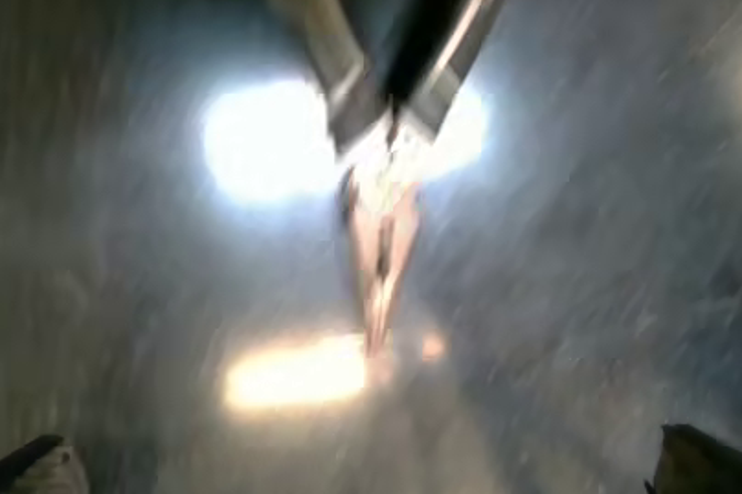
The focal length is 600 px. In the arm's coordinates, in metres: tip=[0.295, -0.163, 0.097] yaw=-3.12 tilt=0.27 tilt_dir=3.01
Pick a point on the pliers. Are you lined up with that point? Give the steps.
Pliers: pixel (392, 83)
Where the gripper would land: (290, 228)
Error right in the picture ≈ 0.030 m
Error up in the picture ≈ 0.039 m
Picture right, in the arm's axes = (cos(yaw), sin(yaw)) = (cos(-3.12), sin(-3.12)) = (-1.000, -0.022)
Picture up, in the arm's axes = (-sin(yaw), cos(yaw)) = (0.022, -1.000)
Move = error right * picture right + error up * picture up = 0.030 * (-1.000, -0.022) + 0.039 * (0.022, -1.000) = (-0.029, -0.040) m
Target = tip + move = (0.295, -0.163) + (-0.029, -0.040) = (0.266, -0.203) m
Distance to move = sqrt((-0.029)^2 + (-0.040)^2) = 0.049 m
Lined up (within 0.02 m)? 0.049 >= 0.02, so no
